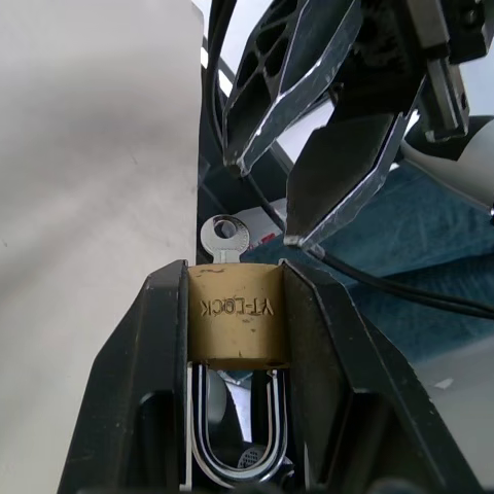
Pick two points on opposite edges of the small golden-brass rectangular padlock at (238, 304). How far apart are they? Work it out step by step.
Physical size ~ 2.4 cm
Opposite edges: (238, 263), (238, 368)
Size in pixels = 368 - 263 = 105 px
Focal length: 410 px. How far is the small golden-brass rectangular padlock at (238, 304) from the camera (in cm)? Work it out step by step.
Distance = focal length * physical size / size in pixels = 410 * 2.4 / 105 = 9.4 cm
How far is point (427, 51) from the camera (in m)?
0.125
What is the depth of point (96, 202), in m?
0.272
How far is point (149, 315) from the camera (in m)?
0.078
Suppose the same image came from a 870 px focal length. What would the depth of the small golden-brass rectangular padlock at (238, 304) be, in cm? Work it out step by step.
Distance = focal length * physical size / size in pixels = 870 * 2.4 / 105 = 19.9 cm
